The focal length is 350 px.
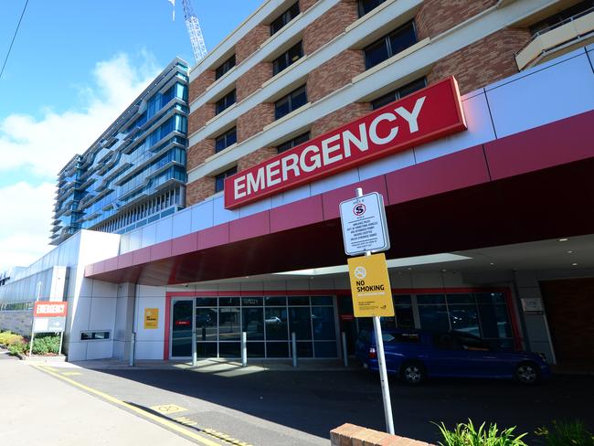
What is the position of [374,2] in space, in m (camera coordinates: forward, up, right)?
(16.59, 10.40, 3.64)

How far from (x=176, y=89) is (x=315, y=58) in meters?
27.9

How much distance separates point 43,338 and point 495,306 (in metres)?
23.7

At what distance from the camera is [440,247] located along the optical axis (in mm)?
10359

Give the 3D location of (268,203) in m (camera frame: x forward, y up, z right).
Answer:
(9.02, 0.50, -0.74)

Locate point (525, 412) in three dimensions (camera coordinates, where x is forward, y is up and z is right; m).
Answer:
(7.87, -4.24, 5.12)

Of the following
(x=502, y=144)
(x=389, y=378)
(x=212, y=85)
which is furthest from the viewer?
(x=212, y=85)

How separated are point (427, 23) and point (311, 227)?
1156cm

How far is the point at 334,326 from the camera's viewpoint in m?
19.2

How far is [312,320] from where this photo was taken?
751 inches

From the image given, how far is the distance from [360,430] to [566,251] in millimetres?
11967

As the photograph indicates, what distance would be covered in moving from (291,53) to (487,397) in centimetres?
1840

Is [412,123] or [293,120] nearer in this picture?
[412,123]

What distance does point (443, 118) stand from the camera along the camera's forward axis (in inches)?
240

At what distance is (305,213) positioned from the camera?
24.6ft

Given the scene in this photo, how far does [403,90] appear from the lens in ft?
49.2

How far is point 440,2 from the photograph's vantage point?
548 inches

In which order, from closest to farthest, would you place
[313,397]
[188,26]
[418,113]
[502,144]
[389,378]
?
[502,144], [418,113], [313,397], [389,378], [188,26]

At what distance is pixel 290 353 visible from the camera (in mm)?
18734

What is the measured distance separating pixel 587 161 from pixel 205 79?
83.1ft

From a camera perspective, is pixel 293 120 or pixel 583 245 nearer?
pixel 583 245

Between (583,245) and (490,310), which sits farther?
(490,310)

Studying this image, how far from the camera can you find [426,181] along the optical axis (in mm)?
5859
